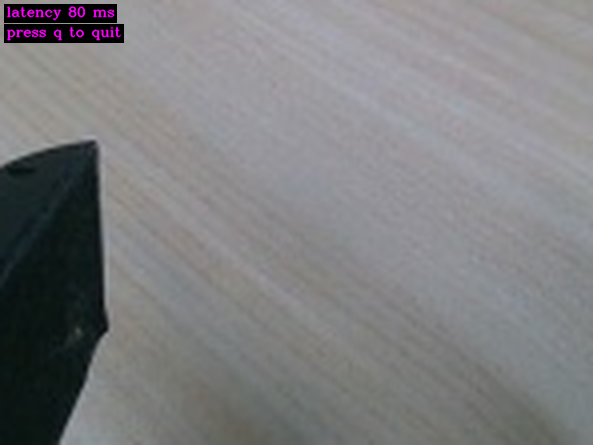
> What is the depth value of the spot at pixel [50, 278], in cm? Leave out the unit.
8.2
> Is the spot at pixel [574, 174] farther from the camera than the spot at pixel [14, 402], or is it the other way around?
spot at pixel [574, 174]
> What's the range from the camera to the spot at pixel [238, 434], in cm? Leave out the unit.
12.5
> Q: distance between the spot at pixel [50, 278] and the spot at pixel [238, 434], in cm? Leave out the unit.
5.2
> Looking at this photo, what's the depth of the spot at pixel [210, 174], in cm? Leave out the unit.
14.6
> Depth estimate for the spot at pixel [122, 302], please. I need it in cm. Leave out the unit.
13.6
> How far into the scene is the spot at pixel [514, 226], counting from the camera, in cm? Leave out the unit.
13.8
